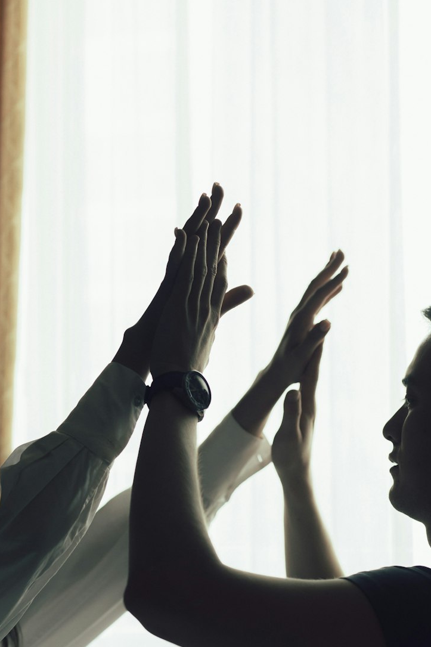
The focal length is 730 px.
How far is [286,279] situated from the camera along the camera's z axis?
88.6 inches

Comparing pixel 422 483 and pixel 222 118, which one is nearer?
pixel 422 483

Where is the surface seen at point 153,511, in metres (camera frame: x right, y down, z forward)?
(-0.06, 0.18, 0.71)

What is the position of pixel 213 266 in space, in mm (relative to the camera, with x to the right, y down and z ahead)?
(-2, -74, 948)

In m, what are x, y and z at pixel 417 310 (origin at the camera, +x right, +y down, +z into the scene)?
(0.62, -0.04, 2.27)

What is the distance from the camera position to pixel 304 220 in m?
2.27

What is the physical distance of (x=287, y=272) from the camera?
225cm

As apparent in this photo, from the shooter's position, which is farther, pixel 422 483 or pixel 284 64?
pixel 284 64

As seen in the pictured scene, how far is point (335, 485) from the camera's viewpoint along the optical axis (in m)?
2.16

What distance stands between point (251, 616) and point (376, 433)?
5.18ft

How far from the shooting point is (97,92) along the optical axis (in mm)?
2362

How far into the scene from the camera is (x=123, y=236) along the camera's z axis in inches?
90.8

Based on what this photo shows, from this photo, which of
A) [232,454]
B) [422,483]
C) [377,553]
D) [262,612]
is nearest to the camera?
[262,612]

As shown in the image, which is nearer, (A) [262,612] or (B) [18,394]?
(A) [262,612]

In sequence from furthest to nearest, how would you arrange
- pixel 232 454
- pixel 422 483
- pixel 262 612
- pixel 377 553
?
pixel 377 553, pixel 232 454, pixel 422 483, pixel 262 612

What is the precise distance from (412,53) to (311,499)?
1.64m

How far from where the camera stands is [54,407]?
2.24 m

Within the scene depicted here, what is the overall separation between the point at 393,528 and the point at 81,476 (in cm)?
152

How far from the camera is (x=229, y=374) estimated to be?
2.21 metres

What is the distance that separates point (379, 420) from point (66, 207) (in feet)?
3.81

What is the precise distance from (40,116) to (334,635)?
6.68 feet

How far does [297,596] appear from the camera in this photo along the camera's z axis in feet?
2.28

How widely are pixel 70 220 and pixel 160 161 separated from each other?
34 centimetres
